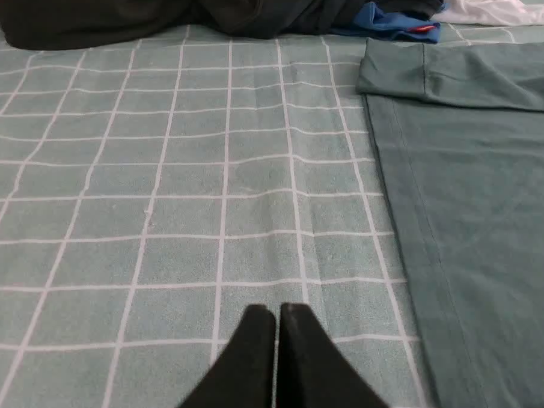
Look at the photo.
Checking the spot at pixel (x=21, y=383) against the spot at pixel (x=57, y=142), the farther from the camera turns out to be the spot at pixel (x=57, y=142).
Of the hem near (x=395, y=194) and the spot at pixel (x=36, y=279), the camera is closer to the spot at pixel (x=36, y=279).
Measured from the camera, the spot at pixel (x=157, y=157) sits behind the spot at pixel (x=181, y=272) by 9.1 centimeters.
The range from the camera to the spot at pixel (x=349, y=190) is 36.5 centimeters.
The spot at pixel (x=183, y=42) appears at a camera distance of 56.1 centimeters.
